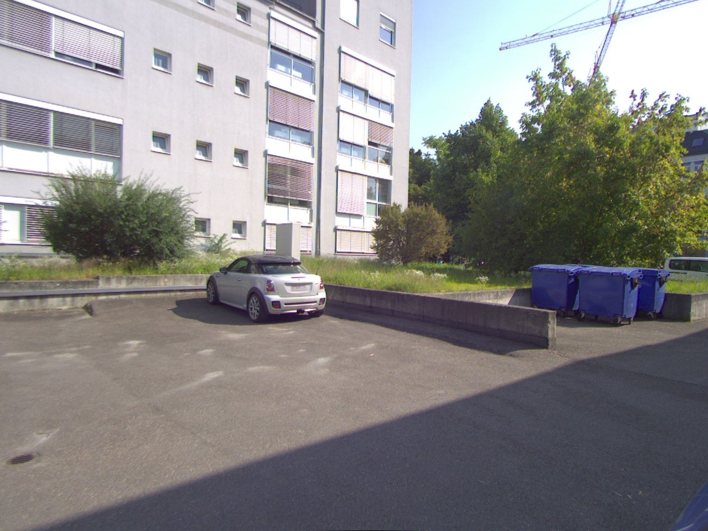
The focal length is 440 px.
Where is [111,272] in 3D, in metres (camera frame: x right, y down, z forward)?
(-6.25, 0.16, 11.62)

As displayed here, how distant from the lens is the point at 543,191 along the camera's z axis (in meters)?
16.9

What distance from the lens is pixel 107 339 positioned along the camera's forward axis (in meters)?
7.41

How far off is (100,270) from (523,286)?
1102cm

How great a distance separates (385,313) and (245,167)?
12443 millimetres

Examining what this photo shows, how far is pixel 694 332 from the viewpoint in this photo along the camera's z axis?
9.18 m

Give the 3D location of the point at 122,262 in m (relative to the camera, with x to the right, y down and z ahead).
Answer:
(-6.05, -0.08, 11.76)

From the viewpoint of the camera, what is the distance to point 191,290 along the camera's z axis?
1268 centimetres

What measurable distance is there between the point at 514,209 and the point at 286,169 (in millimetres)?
10787

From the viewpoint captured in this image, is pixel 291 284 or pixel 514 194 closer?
pixel 291 284

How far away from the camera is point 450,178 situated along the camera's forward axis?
33.9m

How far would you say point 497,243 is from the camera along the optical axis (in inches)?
653

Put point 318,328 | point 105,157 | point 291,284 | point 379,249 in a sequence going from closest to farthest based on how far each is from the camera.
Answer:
point 318,328
point 291,284
point 105,157
point 379,249

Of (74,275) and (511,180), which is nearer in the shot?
(74,275)

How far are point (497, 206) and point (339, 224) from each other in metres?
9.27

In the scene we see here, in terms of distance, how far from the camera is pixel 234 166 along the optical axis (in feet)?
63.5

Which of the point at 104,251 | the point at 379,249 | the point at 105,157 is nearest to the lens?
the point at 104,251

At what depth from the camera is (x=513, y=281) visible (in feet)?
45.2

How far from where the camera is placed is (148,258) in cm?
1274

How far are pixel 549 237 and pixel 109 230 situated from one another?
47.2 ft

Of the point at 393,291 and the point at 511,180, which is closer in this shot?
the point at 393,291

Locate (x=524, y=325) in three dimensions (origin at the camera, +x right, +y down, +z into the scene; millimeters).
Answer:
(2806, 941, 7118)

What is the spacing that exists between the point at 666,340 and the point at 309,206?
16.9 meters
